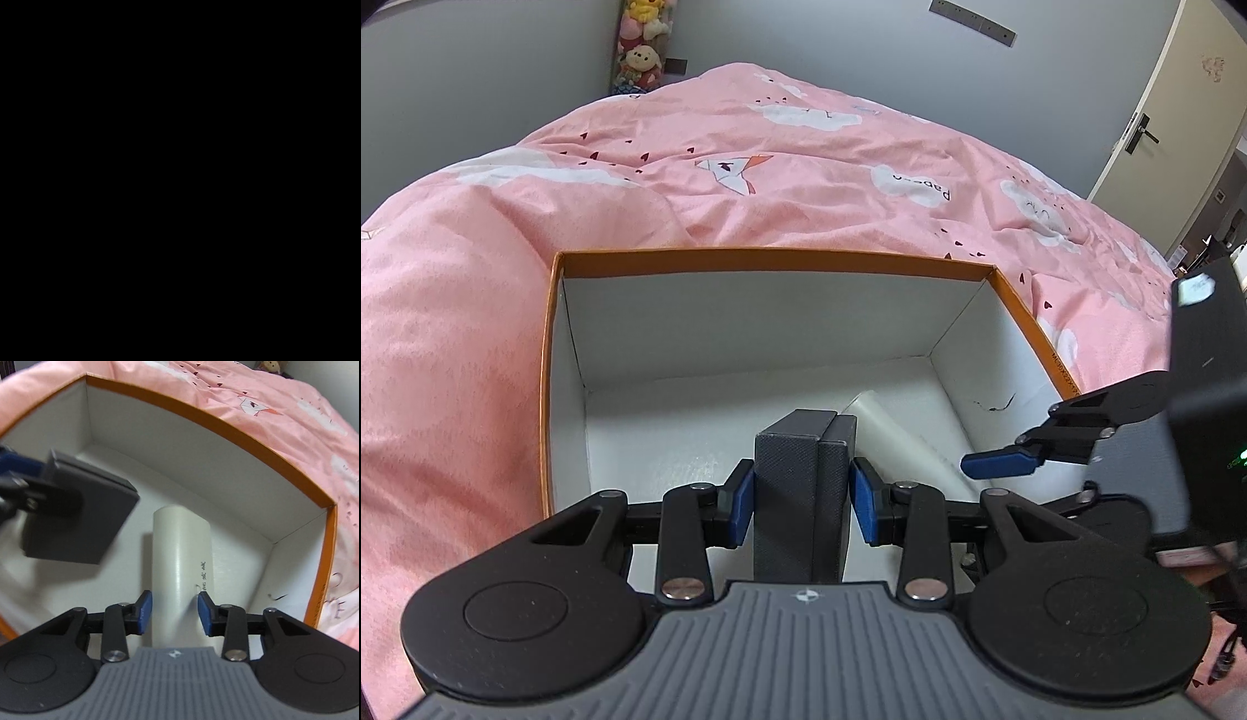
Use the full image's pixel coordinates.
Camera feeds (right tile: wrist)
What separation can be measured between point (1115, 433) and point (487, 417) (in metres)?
0.286

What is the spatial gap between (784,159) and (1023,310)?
420 millimetres

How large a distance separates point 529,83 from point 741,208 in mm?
1521

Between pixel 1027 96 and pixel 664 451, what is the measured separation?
7.326 ft

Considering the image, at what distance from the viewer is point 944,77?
154.1cm

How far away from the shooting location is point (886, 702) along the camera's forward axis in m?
0.038

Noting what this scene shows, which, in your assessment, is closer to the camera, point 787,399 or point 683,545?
point 683,545

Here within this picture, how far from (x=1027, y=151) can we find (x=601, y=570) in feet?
7.687

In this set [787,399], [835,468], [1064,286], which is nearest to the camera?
[835,468]

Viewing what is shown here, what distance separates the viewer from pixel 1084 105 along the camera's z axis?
142.1 centimetres

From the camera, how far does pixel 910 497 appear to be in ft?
0.340

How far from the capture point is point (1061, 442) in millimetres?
186

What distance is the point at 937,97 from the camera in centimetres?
162.5

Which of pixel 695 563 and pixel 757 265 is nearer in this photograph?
pixel 695 563

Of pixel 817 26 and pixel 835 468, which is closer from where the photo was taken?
pixel 835 468

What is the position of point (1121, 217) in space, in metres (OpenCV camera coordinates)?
(1.803, -0.871, 1.723)

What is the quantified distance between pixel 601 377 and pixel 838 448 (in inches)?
7.40

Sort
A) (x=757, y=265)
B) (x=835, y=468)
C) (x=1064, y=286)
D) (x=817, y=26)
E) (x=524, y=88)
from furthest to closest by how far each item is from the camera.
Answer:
(x=817, y=26), (x=524, y=88), (x=1064, y=286), (x=757, y=265), (x=835, y=468)

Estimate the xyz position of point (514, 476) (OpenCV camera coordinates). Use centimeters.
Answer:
(-13.0, 4.7, 14.6)

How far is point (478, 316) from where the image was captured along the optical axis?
0.161 meters

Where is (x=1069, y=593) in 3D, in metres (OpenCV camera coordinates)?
(0.044, 0.037, 0.051)

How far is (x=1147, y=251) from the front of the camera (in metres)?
1.067

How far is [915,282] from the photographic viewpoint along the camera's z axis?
27.9cm
